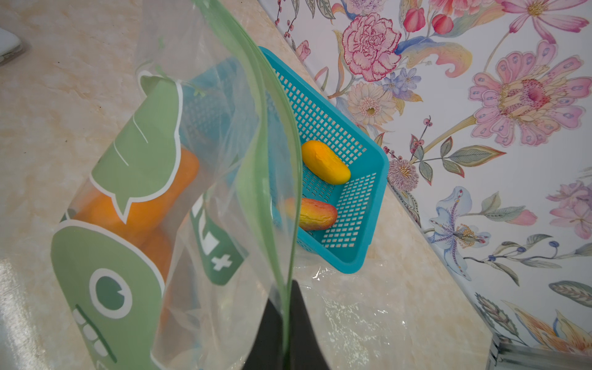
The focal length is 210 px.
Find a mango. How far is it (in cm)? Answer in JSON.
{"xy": [321, 161], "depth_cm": 42.5}
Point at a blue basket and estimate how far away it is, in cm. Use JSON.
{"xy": [340, 244], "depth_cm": 34.5}
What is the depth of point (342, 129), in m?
0.434
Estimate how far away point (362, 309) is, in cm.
38.3
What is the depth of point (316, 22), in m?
0.573
